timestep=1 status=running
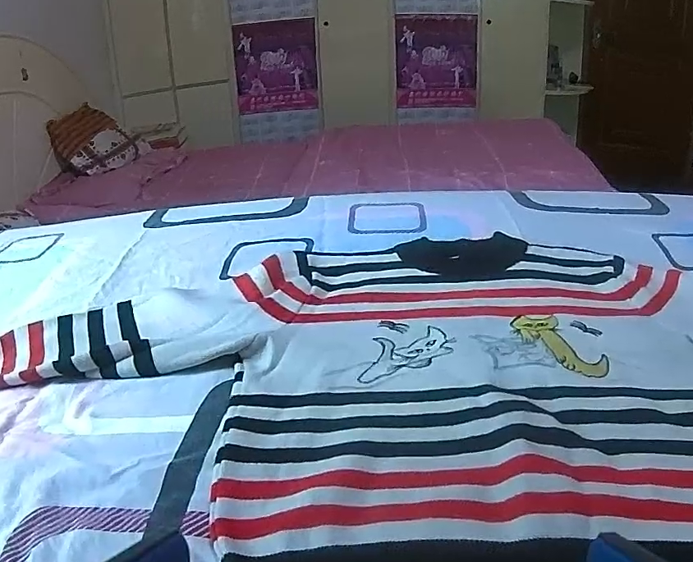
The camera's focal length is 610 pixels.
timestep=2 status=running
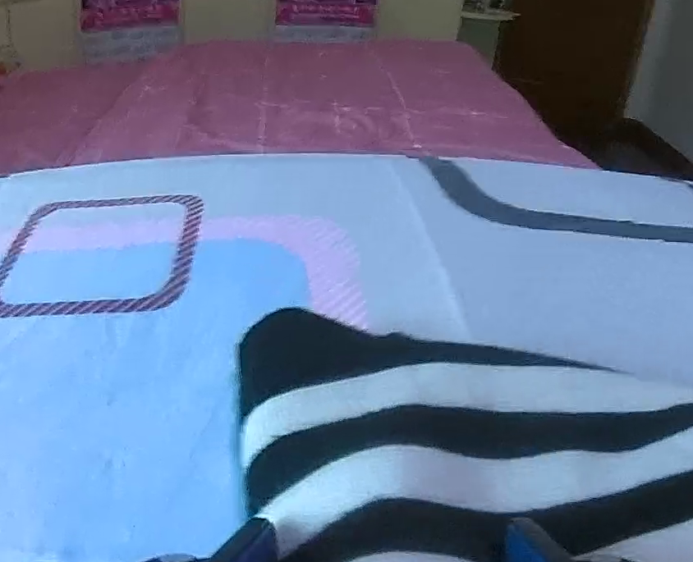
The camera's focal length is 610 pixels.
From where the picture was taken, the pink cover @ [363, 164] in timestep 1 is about 6 ft away.
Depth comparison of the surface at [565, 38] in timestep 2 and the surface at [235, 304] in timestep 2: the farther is the surface at [565, 38] in timestep 2.
